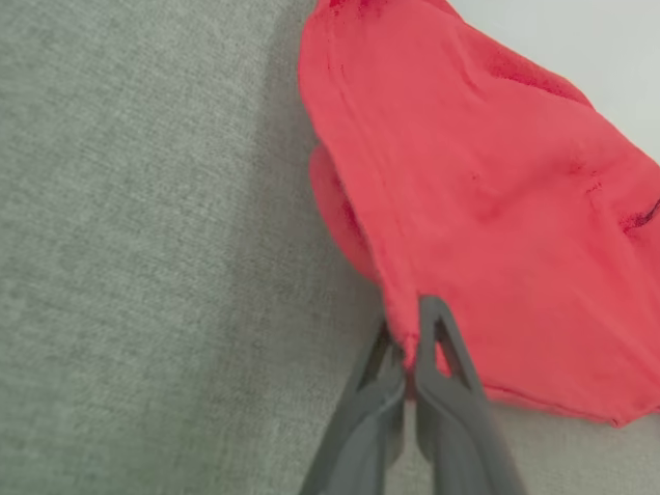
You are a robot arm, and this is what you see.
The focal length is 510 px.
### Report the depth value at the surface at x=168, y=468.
11.5 centimeters.

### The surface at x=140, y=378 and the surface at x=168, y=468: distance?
2.1 centimeters.

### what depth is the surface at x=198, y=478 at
11.7 centimeters.

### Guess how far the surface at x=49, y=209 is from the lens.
12.6 centimeters.

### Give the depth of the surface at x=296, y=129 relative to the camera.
18.8 centimeters.

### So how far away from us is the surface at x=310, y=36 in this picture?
19.0 centimeters.

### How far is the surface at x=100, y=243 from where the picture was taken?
12.9 centimeters.

